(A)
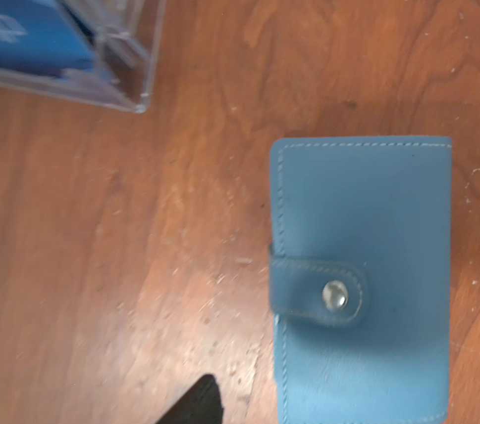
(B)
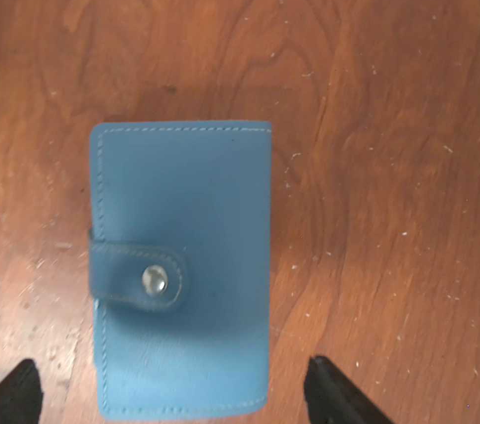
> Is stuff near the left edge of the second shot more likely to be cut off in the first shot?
No.
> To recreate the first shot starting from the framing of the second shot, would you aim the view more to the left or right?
Left.
